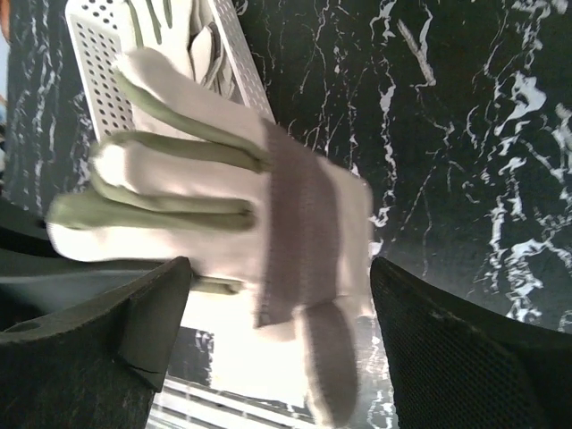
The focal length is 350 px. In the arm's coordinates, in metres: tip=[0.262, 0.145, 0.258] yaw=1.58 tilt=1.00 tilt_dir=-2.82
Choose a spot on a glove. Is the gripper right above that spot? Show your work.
Glove: at (266, 218)
Spot straight below the gripper: (342, 256)
Offset right in the image ~ -0.023 m
Offset up in the image ~ 0.022 m
Image right, in the arm's axes = (cos(yaw), sin(yaw)) = (cos(1.58), sin(1.58)) = (-0.009, 1.000)
Image up, in the arm's axes = (-sin(yaw), cos(yaw)) = (-1.000, -0.009)
Move = offset right * image right + offset up * image up = -0.023 * (-0.009, 1.000) + 0.022 * (-1.000, -0.009) = (-0.022, -0.023) m
Target = tip + move = (0.262, 0.145) + (-0.022, -0.023) = (0.240, 0.122) m
Length of the move = sqrt((-0.022)**2 + (-0.023)**2) = 0.032 m
Lined up (within 0.02 m)? 0.032 >= 0.02, so no
